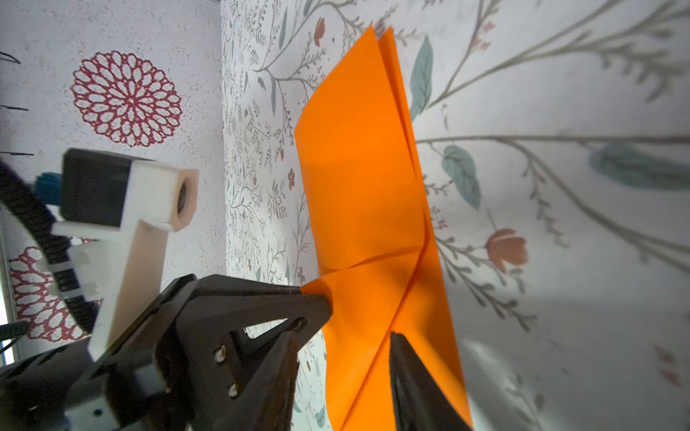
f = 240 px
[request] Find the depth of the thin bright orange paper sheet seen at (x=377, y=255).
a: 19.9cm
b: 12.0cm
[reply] b
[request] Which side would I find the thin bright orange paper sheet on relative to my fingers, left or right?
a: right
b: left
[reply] a
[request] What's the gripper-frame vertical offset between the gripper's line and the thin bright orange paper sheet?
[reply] up 1.4cm
